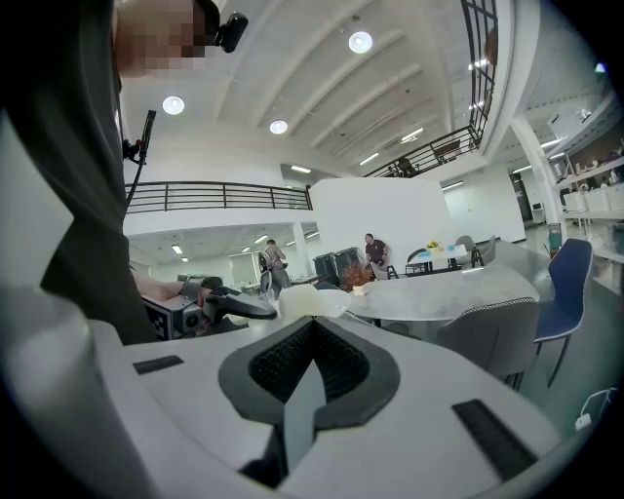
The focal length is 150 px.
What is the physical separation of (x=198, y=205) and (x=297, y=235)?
3113mm

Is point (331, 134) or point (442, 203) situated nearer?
point (442, 203)

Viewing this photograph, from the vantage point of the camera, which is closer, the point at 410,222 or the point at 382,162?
the point at 410,222

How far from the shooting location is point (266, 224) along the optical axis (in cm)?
446.7

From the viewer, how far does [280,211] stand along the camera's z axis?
4668mm

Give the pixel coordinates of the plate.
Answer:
(336, 303)

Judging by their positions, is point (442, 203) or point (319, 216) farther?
point (319, 216)

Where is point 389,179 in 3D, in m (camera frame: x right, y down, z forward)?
(1.950, -1.656, 3.369)

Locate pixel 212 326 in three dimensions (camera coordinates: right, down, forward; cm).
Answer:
(-16.0, 12.9, 18.9)

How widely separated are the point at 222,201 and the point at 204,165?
54.14 inches

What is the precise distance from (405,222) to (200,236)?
5.975 m

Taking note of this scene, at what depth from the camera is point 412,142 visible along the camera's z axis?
219.30 inches

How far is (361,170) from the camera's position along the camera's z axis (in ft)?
26.392

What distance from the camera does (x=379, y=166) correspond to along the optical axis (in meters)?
7.227

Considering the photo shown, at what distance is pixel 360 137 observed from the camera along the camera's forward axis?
19.516 feet

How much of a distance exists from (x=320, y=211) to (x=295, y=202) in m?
0.993

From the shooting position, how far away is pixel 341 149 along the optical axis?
21.970 ft

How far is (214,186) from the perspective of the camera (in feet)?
11.623
